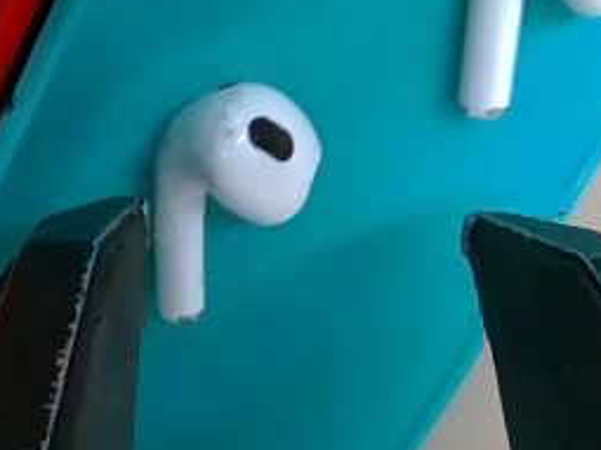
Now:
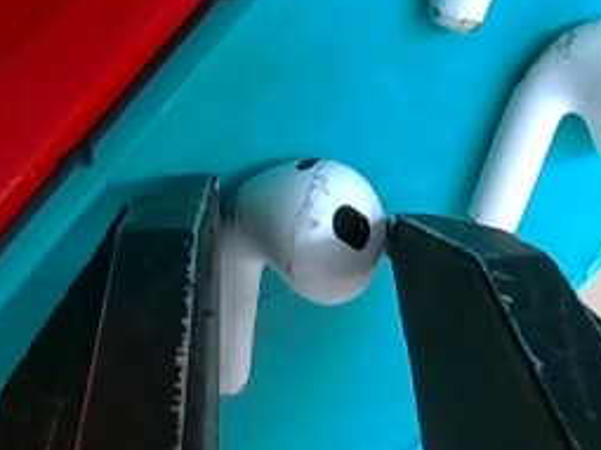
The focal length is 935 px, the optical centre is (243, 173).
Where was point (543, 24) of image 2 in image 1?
out of view
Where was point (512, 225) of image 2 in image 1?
[503, 105]
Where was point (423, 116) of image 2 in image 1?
[387, 13]
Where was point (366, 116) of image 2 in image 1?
[330, 25]
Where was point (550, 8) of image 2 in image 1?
out of view
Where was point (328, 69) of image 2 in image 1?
out of view
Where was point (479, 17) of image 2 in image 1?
out of view
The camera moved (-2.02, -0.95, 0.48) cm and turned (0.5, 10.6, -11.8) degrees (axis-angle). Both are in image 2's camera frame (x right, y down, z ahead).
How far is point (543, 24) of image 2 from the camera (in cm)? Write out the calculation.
In image 1: out of view, so can't triangulate
Estimated depth ~ 10.5 cm
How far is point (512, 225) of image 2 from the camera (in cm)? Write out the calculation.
In image 1: (503, 105)
Lens distortion: small
With the camera's turn undone = (503, 105) rotated by (-0.5, -10.6, 11.8) degrees = (332, 151)
Shift in x = 332 - 512 = -180 px
Pixels from centre = 332 - 243 = 89 px
Depth = (focal length * move right - pixels from centre * move ahead) / shift = (935 * (-2.02) - 89 * 0.48) / (-180) = (-1888.7 - 42.72) / (-180) = -1931.42 / (-180) = 10.7 cm
